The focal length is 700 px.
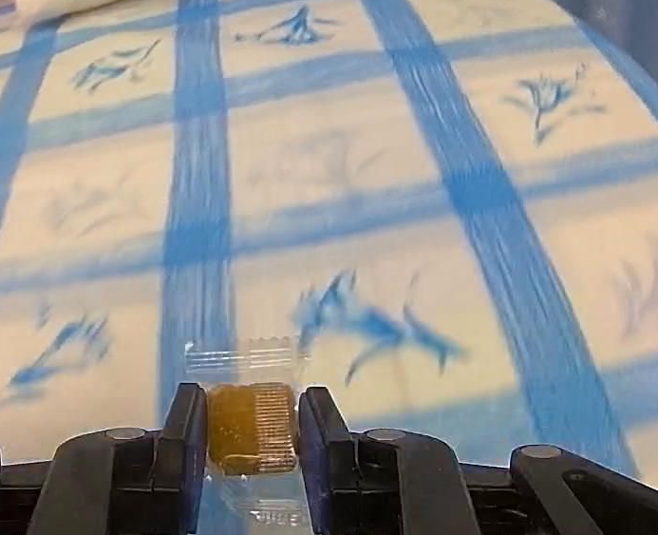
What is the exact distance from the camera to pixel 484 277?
0.871ft

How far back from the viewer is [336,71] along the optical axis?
375 millimetres

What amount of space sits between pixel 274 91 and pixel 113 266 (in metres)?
0.135

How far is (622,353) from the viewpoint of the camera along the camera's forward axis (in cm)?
23.2

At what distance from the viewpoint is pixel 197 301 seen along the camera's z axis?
0.898 feet

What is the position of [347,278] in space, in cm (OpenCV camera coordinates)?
(0.7, 0.4, 27.4)

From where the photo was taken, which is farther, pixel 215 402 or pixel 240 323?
pixel 240 323

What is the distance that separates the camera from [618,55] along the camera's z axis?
14.24 inches

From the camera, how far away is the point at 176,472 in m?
0.093

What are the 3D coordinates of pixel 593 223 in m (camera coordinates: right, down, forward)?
(0.109, -0.017, 0.276)

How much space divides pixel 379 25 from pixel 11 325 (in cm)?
26.9

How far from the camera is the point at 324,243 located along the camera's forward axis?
28.9cm

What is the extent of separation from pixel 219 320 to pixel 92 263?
7.1 centimetres

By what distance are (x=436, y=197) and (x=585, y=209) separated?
6.4 cm

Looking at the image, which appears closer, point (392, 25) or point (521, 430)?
point (521, 430)

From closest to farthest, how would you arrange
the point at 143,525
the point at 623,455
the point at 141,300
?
the point at 143,525 → the point at 623,455 → the point at 141,300

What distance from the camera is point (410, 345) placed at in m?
0.248

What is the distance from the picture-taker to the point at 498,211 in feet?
0.950

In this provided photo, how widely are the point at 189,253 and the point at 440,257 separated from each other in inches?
4.05

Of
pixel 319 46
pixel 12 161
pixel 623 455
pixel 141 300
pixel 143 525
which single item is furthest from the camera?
pixel 319 46

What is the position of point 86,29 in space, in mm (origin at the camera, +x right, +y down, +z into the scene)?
(-167, -165, 455)

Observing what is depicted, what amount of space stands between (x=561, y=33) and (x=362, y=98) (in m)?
0.131

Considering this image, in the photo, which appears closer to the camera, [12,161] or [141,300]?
[141,300]
